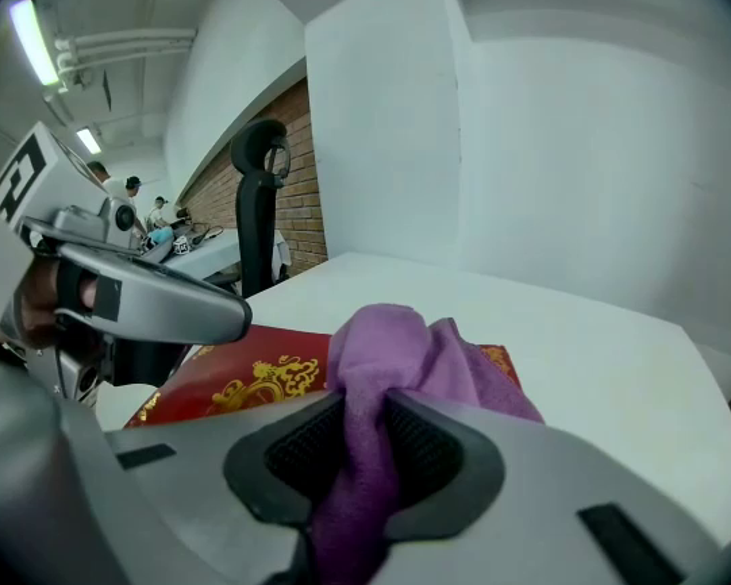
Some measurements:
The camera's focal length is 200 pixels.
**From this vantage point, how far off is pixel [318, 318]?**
It's 30 centimetres away.

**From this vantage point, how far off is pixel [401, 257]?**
It's 48 centimetres away.

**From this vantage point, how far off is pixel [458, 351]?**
It's 13 centimetres away.

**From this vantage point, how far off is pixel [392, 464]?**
It's 9 centimetres away.

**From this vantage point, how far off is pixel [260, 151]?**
It's 46 centimetres away.

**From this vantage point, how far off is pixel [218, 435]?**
It's 5 centimetres away.

